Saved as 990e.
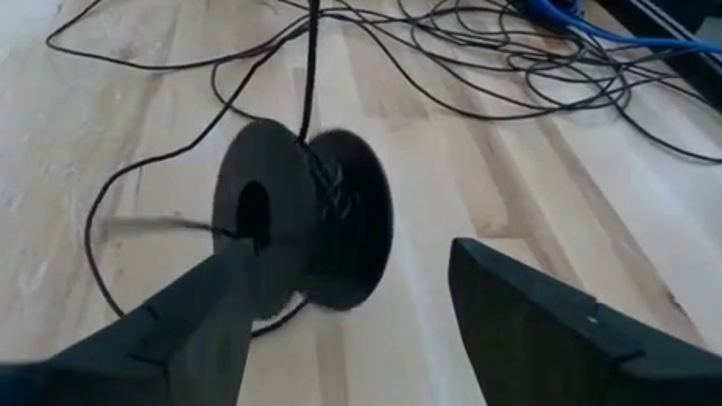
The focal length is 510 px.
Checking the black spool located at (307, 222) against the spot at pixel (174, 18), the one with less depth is the black spool located at (307, 222).
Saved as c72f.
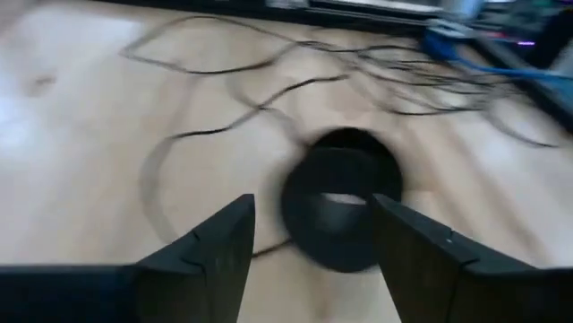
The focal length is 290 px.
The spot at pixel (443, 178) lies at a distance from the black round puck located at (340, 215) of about 4 inches.
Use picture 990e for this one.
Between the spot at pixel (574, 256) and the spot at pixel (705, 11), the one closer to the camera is the spot at pixel (574, 256).
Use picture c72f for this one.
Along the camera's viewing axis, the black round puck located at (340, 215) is 8 inches out.
